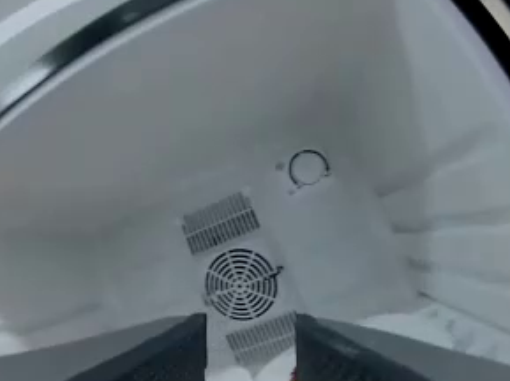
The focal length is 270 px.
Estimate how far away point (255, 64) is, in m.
0.163
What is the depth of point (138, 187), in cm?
27.7
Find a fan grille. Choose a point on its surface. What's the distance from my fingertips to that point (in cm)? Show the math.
Where the fingertips would meet: pixel (236, 311), depth ~ 10.7 cm
Fan grille: pixel (240, 283), depth ~ 28.2 cm
Forward = object depth - fingertip depth = 28.2 - 10.7 = 17.5 cm
Right of the fingertips ~ -0.6 cm
Down from the fingertips ~ 5.3 cm
Distance = sqrt(forward**2 + right**2 + down**2) = sqrt(17.5**2 + (-0.6)**2 + 5.3**2) = 18.3 cm
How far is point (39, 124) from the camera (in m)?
0.133
